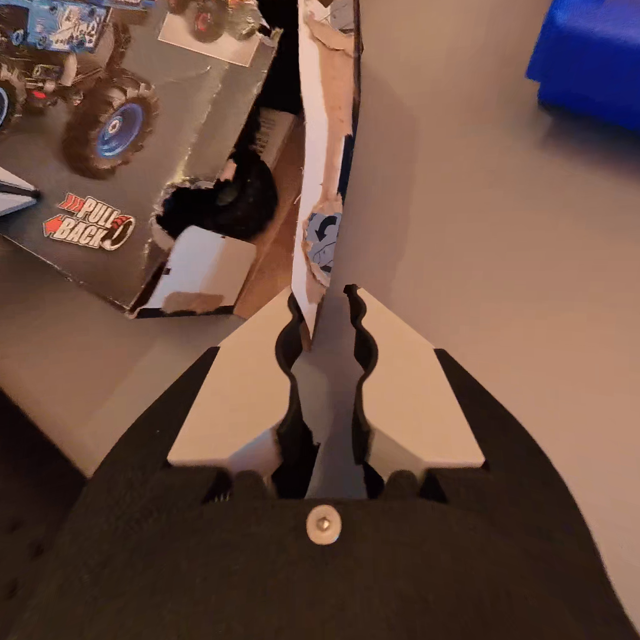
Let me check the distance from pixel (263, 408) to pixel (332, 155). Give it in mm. 93
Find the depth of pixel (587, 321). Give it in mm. 141
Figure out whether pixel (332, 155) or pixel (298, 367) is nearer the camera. pixel (332, 155)
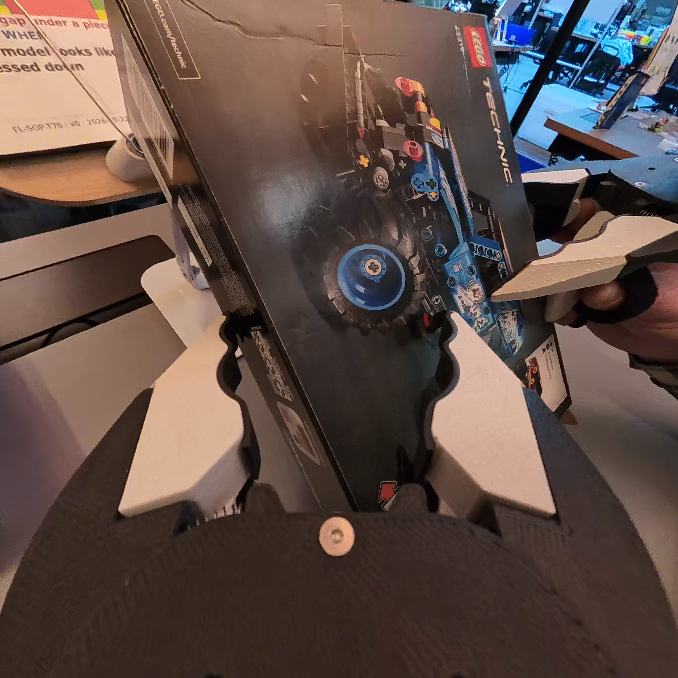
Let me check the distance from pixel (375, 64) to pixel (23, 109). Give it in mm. 165
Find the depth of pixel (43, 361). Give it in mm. 254
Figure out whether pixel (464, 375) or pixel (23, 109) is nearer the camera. pixel (464, 375)
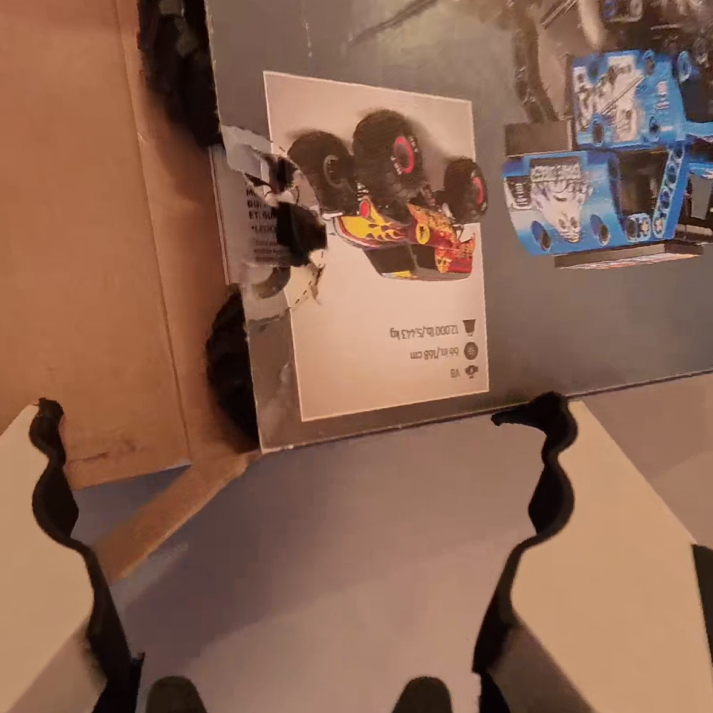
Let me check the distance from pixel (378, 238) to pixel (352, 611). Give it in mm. 170
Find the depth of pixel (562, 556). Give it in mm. 78
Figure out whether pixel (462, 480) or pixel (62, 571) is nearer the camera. pixel (62, 571)
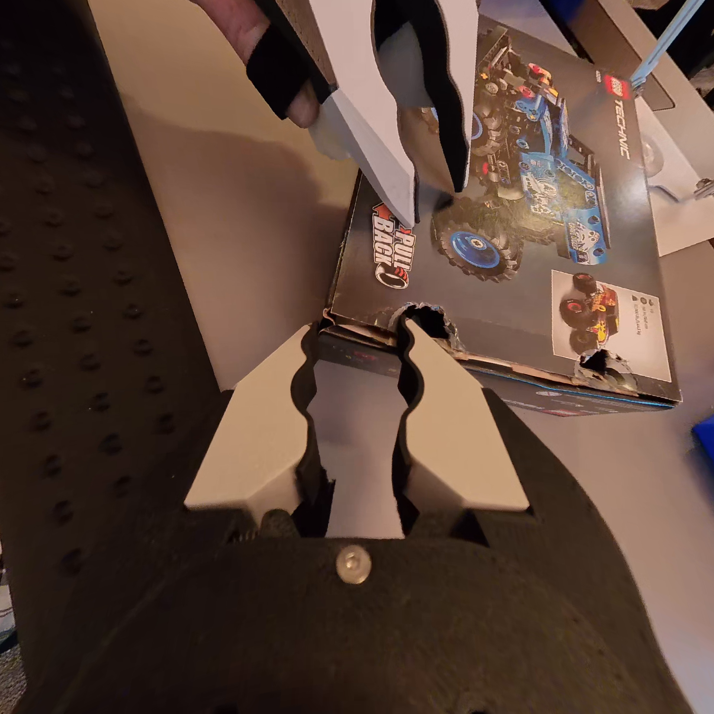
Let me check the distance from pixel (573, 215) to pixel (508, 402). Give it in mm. 122
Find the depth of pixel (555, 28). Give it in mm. 371
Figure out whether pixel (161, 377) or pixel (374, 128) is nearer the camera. pixel (374, 128)
